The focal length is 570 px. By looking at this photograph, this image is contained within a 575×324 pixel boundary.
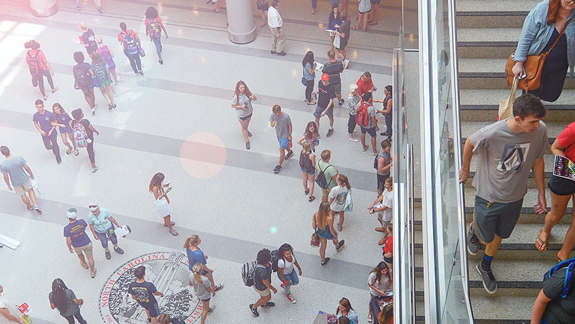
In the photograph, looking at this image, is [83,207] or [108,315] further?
[83,207]

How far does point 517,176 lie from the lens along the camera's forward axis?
4.32 m

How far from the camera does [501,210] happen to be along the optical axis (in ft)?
14.7

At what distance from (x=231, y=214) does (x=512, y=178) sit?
6321mm

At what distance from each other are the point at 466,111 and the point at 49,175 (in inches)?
319

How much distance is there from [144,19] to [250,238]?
7907 millimetres

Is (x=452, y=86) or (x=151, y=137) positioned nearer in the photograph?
(x=452, y=86)

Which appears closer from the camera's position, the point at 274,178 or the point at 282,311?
the point at 282,311

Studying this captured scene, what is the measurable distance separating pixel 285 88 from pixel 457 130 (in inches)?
329

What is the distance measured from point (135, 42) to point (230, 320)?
6.73 metres

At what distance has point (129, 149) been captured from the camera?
36.8 ft

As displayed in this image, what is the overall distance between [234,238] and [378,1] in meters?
7.45

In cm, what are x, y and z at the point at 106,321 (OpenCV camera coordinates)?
(-272, 240, 844)

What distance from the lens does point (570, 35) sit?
470 cm

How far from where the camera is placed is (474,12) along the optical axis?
6.21 metres

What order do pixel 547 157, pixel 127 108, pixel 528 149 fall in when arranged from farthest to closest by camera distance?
pixel 127 108 → pixel 547 157 → pixel 528 149

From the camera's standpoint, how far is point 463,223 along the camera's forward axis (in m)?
4.06

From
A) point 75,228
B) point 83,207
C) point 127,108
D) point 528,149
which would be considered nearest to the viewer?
point 528,149

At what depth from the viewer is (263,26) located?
1451cm

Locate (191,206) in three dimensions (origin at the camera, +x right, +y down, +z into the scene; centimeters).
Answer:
(-173, 80, 1017)

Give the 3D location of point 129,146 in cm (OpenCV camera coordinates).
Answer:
(-321, -31, 1127)

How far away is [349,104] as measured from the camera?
10.9 m

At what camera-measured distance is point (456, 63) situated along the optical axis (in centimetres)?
442
